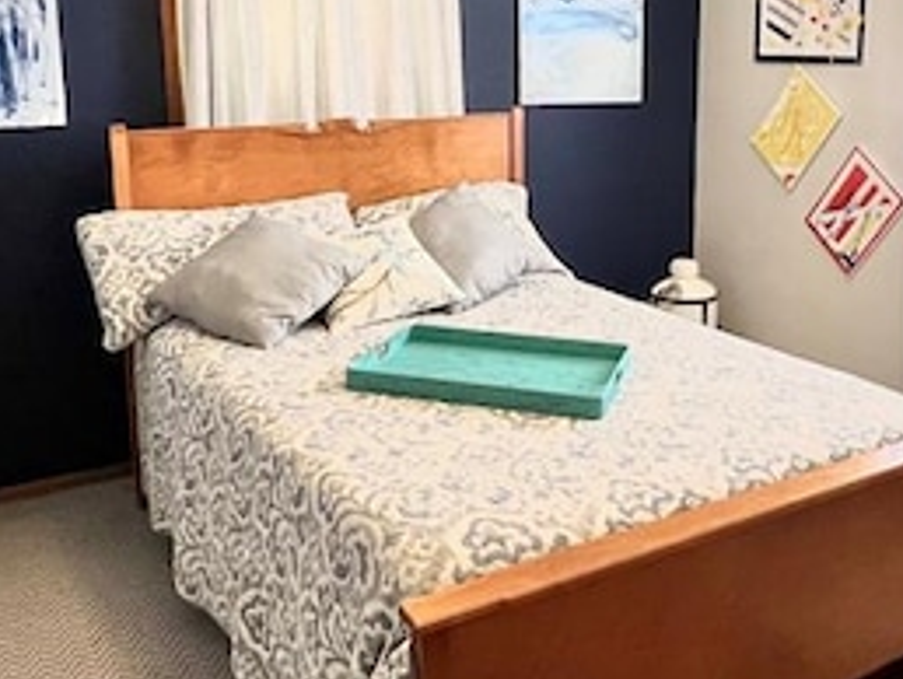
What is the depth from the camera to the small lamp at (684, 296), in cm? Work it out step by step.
Edges: (686, 256), (686, 318)
Actual size across the line of sight ≈ 24.8 cm
Apparent size = 318 - 256 = 62 px
Focal length ≈ 1020 px
Depth = focal length × actual size / apparent size = 1020 × 24.8 / 62 = 408.0 cm
